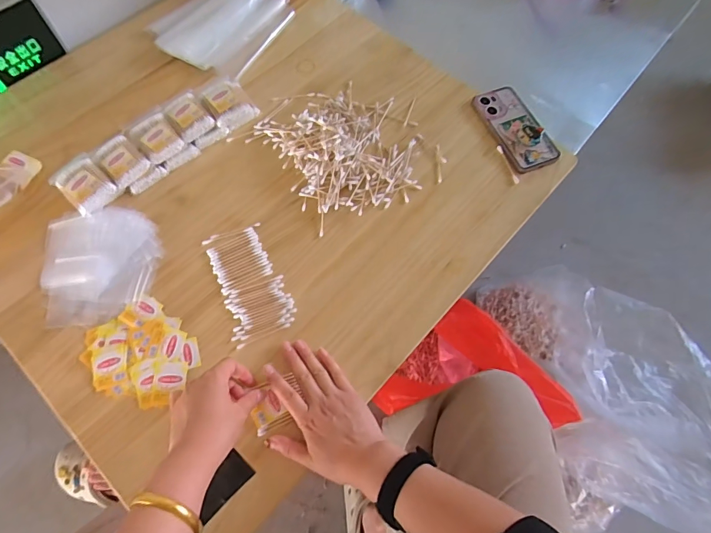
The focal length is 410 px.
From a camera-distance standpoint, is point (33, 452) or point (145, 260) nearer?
point (145, 260)

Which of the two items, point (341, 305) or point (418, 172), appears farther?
point (418, 172)

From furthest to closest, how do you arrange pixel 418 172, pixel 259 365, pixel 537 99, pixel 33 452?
pixel 33 452, pixel 537 99, pixel 418 172, pixel 259 365

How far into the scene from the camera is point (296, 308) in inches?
21.57

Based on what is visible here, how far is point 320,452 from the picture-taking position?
451 mm

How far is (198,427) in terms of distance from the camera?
1.310 ft

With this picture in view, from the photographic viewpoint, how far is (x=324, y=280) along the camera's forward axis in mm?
565

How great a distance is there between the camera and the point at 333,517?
87.0 centimetres

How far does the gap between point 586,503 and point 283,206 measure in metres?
0.79

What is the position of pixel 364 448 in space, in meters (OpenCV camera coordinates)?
(0.010, 0.195, 0.438)

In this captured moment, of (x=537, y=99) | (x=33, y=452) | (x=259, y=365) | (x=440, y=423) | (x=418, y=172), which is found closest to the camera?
(x=259, y=365)

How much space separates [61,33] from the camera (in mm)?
689

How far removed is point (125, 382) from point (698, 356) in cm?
96.1

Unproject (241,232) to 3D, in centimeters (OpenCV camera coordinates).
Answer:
(-16.3, -4.9, 58.6)

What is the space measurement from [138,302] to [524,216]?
21.93 inches

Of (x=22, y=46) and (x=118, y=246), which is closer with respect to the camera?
(x=118, y=246)

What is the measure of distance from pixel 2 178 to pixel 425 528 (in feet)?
2.24

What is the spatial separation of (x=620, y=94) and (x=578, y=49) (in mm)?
177

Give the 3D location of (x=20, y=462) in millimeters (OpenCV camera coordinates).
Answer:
(-742, 433, 904)

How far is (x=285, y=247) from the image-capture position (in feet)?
1.91

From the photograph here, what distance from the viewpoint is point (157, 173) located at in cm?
60.2

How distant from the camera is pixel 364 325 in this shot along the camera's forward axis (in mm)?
543

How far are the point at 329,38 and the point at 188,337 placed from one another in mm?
569
